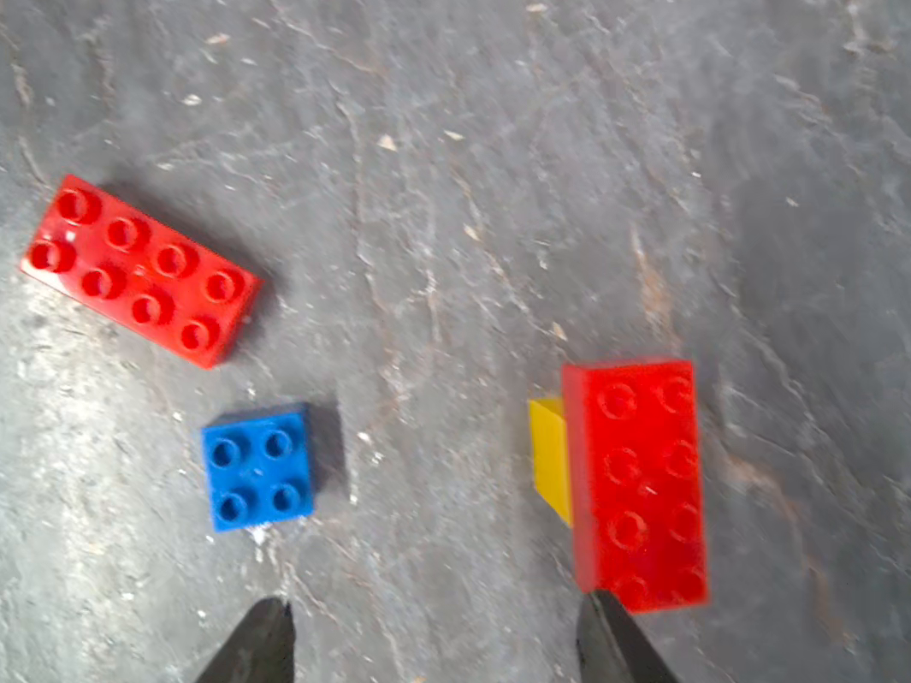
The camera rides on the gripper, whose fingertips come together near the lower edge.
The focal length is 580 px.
### Fingertips: closer than 150 mm to the blue square lego brick at column 259, row 478?
Yes

### Is the yellow brick at column 550, row 460 rightward of where the gripper currently is?
Yes

